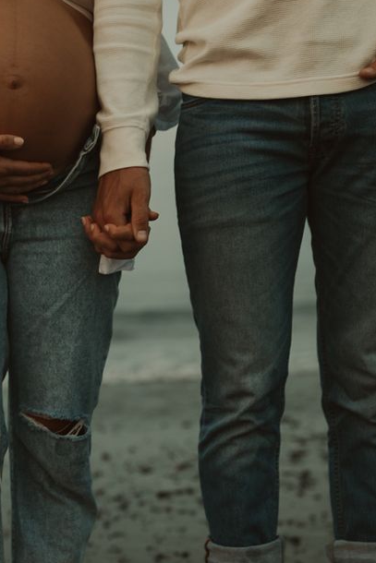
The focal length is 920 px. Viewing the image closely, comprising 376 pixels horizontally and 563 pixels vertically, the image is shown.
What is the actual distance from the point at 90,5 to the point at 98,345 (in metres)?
0.77

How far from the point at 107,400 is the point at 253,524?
5.00 metres

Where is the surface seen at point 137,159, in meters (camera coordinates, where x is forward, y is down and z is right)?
(1.91, -0.25, -0.11)

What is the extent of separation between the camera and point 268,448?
6.66 feet

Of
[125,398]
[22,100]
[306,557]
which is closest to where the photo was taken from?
[22,100]

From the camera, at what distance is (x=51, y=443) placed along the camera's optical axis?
1947mm

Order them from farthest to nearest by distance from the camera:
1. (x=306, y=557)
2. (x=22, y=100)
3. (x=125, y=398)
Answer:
1. (x=125, y=398)
2. (x=306, y=557)
3. (x=22, y=100)

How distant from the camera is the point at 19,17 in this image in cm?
189

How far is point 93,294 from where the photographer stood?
1989mm

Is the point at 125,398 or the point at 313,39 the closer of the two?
the point at 313,39

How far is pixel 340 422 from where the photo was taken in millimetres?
2107

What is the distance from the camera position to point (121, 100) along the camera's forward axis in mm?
1954

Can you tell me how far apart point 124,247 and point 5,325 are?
1.05 ft

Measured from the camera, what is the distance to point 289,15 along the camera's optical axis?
1.93 m

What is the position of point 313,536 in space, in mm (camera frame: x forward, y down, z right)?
(3366, 937, 460)

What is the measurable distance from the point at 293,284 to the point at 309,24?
0.56 metres

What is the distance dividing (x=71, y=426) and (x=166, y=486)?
2222 mm

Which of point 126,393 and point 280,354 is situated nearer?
point 280,354

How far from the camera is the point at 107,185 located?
193 centimetres

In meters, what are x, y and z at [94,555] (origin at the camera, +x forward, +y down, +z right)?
(3.19, 0.97, -0.33)

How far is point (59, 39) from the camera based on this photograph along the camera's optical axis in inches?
76.1

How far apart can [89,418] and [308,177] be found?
0.72 metres
